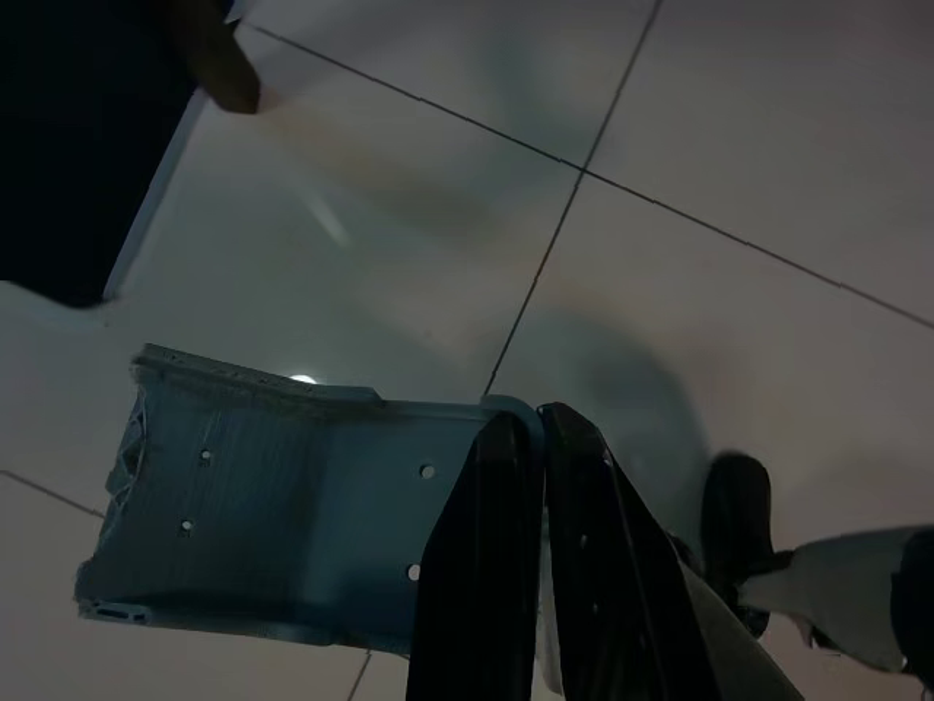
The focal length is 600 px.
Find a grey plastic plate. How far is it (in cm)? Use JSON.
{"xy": [278, 503], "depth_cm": 12.4}
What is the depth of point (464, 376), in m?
0.671
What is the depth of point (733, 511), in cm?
63.7
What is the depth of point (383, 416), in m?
0.129
